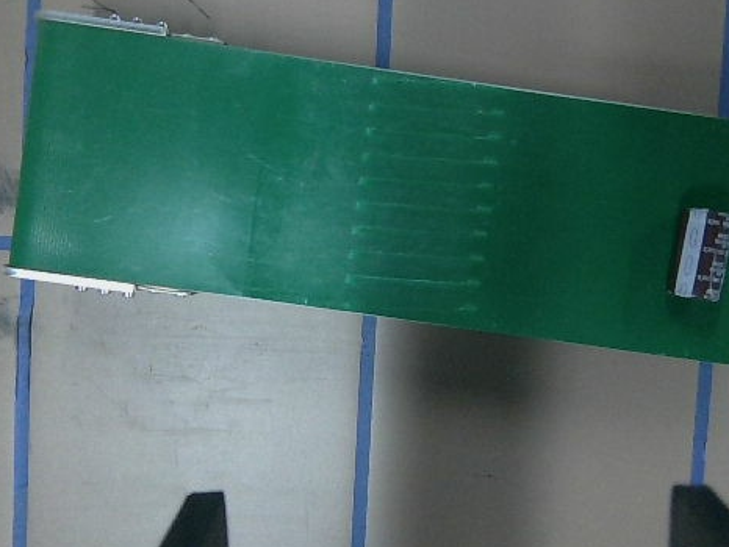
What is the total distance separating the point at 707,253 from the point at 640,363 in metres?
0.119

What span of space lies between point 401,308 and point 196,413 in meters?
0.181

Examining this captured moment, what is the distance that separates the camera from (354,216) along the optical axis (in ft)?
1.442

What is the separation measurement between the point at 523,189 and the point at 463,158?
4.1 cm

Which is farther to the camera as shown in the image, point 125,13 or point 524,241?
point 125,13

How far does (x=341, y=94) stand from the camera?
0.434 meters

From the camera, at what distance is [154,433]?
525 millimetres

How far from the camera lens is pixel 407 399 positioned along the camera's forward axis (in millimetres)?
519

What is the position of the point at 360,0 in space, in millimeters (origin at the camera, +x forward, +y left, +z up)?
(496, 3, 190)

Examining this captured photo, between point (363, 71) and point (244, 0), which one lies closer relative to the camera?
point (363, 71)

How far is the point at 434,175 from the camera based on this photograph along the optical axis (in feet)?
1.433

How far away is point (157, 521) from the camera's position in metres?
0.530

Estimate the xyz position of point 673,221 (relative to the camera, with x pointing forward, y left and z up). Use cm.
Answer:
(43.4, -18.8, 3.2)

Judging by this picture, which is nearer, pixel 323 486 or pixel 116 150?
pixel 116 150

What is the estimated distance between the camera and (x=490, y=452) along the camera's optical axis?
0.521 metres

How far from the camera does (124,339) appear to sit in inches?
20.46

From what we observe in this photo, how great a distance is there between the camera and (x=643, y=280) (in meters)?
0.437

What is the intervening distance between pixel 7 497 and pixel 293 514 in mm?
204

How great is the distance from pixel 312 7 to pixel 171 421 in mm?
308

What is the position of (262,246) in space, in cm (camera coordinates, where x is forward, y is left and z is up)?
(44.2, 6.2, 1.7)

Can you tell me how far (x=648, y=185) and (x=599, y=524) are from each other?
251 millimetres
